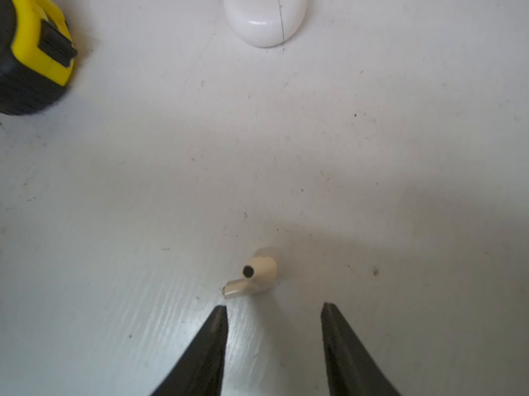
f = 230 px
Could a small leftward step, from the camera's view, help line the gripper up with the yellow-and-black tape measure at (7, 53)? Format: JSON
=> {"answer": "yes"}
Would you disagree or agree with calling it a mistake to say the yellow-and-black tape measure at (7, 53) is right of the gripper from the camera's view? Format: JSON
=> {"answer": "agree"}
